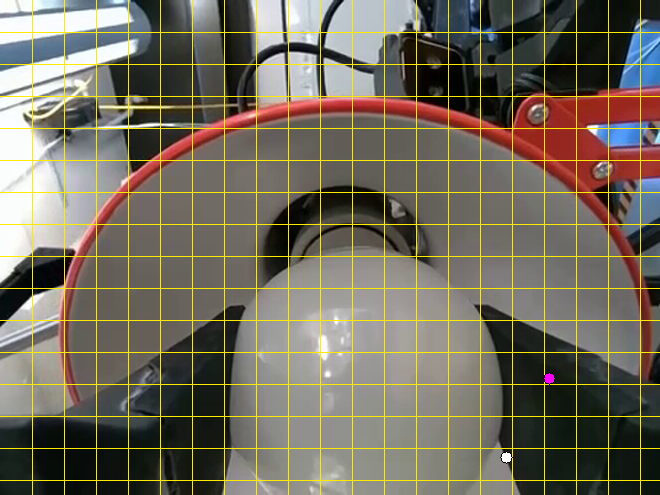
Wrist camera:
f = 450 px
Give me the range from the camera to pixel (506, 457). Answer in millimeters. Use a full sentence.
The depth of pixel (506, 457) is 89 millimeters.

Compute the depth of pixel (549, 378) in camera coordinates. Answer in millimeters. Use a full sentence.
The z-distance from the camera to pixel (549, 378) is 74 millimeters.

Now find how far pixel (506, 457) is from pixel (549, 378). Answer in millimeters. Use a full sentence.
Measured in 3D, the distance from pixel (549, 378) to pixel (506, 457) is 25 millimeters.

